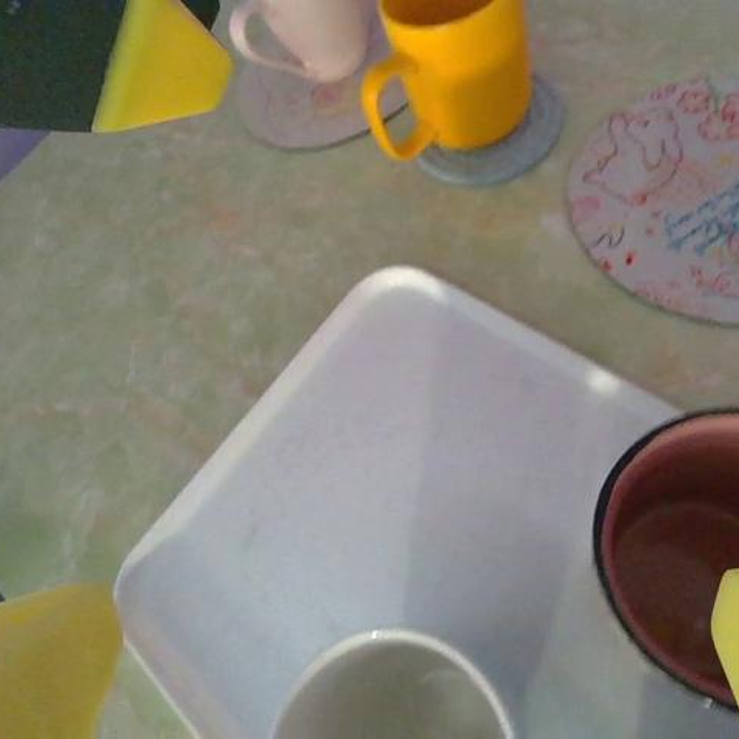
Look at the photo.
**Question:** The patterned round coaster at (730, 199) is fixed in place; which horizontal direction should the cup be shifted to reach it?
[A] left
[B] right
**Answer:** [B] right

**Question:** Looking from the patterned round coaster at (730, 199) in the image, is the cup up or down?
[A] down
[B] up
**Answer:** [B] up

